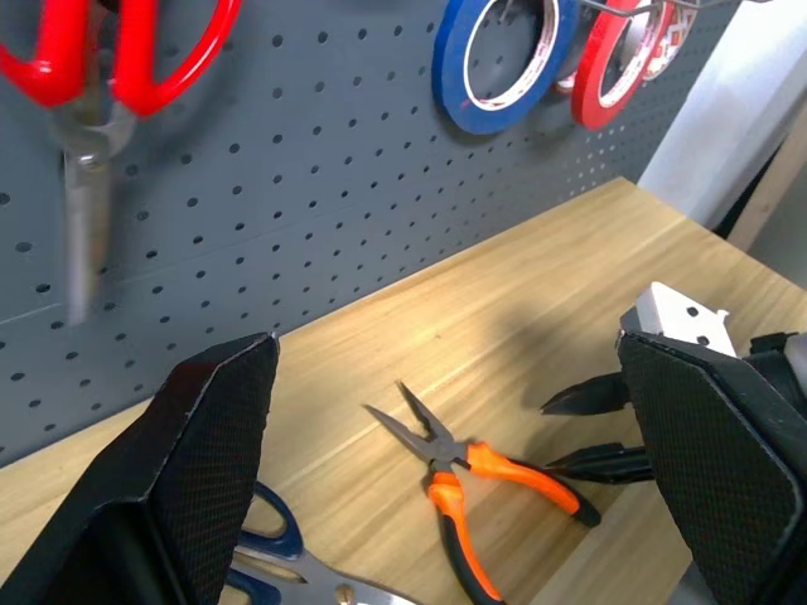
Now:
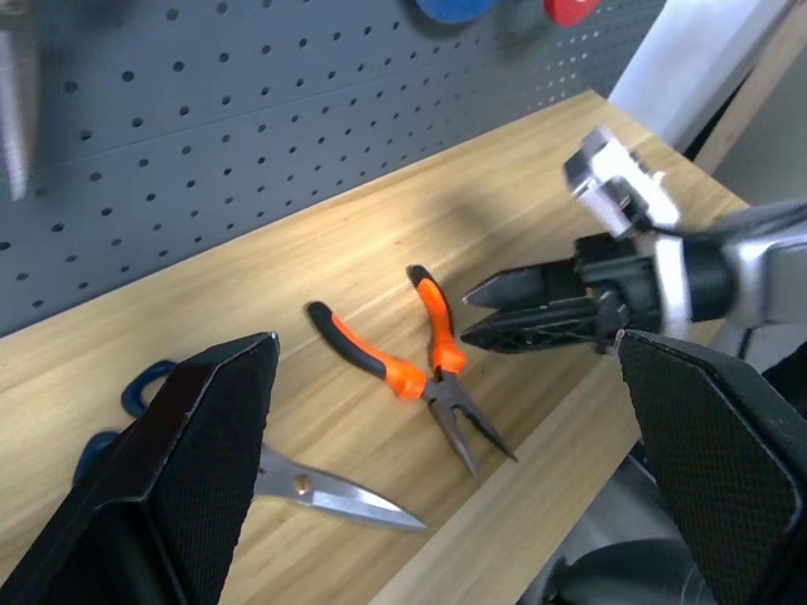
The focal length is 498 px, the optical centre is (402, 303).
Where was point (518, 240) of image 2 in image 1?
[558, 329]
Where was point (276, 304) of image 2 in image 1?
[322, 401]
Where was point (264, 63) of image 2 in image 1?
[312, 181]
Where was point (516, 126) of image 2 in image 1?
[549, 215]
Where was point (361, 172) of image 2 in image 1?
[400, 267]
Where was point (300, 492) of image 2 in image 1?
[343, 603]
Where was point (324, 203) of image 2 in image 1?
[366, 298]
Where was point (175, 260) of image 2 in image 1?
hidden
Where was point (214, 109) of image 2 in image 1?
[266, 223]
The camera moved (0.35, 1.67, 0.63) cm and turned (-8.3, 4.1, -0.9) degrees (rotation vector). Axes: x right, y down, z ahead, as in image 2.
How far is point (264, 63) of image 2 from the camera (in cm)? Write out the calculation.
Same point in image 1: (312, 181)
Lens distortion: small
With the camera's turn undone = (312, 181) rotated by (8.3, -4.1, 0.9) degrees = (272, 97)
Parallax in y = 97 - 63 = 34 px
Pixels from centre = 97 - 303 = -206 px
Depth = (focal length * move down - pixels from centre * move ahead) / parallax = (498 * 1.67 - (-206) * 0.63) / 34 = (831.66 - (-129.78)) / 34 = 961.44 / 34 = 28.3 cm
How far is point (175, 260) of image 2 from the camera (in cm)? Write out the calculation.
Same point in image 1: hidden, so can't triangulate
Estimated depth: about 33.7 cm
